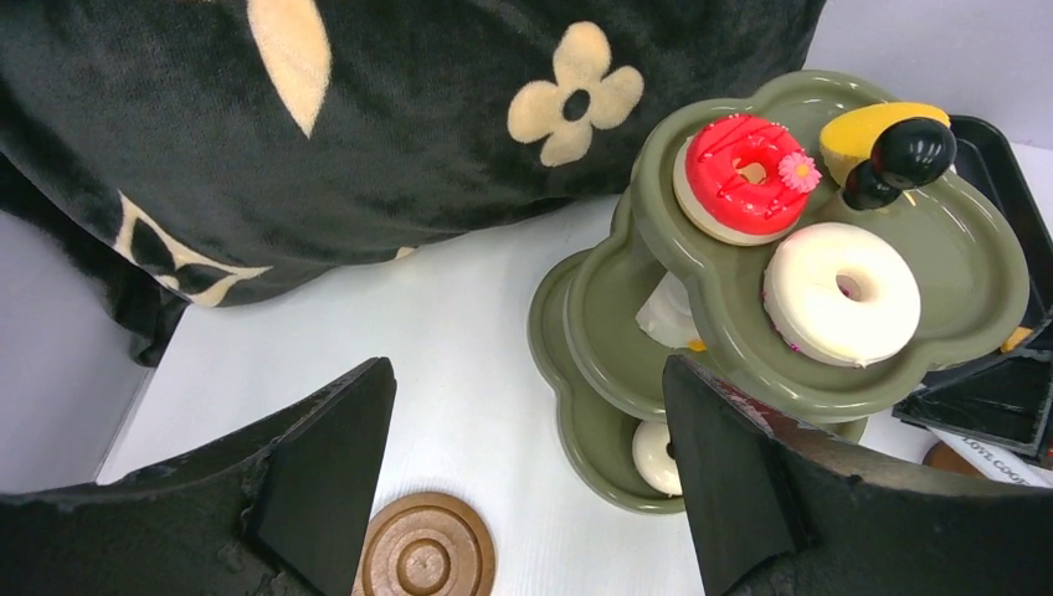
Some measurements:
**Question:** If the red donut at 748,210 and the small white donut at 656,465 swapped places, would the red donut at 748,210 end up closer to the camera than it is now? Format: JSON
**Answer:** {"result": "no"}

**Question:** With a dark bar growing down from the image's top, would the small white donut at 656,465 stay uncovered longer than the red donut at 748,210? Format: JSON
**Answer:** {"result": "yes"}

